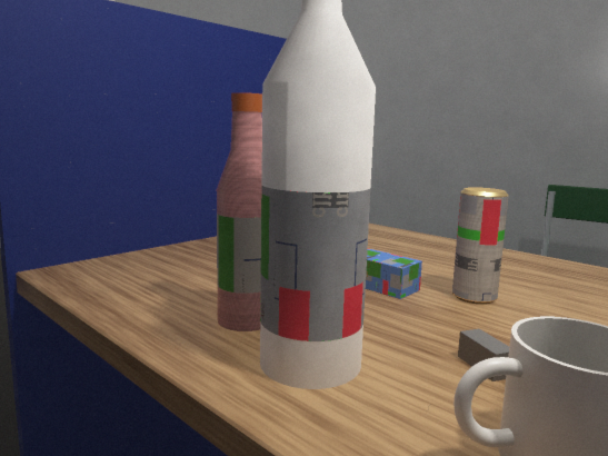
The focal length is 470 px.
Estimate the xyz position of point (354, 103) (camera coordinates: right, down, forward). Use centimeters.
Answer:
(3.6, -8.8, 33.5)

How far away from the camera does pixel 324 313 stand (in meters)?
0.361

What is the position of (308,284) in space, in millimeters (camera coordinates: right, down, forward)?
(3, 42, 356)

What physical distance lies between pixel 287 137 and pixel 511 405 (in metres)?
0.226

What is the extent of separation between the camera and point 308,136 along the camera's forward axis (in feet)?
1.095

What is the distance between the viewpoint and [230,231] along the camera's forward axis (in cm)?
45.5

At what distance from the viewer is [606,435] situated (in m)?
0.250

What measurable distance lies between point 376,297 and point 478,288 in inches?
4.71

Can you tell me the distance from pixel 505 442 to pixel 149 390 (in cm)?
28.2

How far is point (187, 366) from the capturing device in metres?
0.404

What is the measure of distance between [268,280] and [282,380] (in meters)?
0.081

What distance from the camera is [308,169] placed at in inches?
13.33

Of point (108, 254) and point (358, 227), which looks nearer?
point (358, 227)

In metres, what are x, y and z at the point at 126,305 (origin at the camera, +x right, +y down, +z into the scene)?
(-0.199, 0.086, 0.534)

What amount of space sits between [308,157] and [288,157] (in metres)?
0.015

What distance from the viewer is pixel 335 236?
1.149ft

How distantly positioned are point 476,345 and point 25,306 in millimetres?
583

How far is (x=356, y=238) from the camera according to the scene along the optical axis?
0.362 m

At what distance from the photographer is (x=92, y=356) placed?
28.99 inches
